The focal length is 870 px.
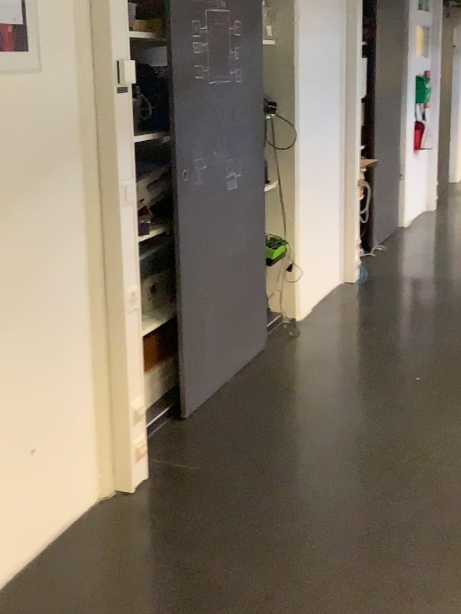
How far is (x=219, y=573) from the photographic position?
2.67 meters

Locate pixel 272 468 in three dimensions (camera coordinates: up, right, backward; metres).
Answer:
(-0.61, 0.16, -3.35)

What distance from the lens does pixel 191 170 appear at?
3.82 metres

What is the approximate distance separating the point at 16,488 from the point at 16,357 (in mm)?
401

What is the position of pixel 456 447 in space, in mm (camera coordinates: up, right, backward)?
(-549, 887, -3487)

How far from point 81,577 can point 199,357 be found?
1513 millimetres

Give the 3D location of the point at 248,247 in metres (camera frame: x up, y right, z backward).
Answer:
(0.29, 0.09, -4.28)

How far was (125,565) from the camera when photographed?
2.71 metres

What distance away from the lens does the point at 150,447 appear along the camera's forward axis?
359 cm

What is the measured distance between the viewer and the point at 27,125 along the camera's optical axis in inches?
99.6

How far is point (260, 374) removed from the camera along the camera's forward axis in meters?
4.39

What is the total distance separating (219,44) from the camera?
3843mm

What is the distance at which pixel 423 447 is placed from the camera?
3.49 m

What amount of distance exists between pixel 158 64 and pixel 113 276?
98 cm

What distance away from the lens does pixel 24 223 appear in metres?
2.57
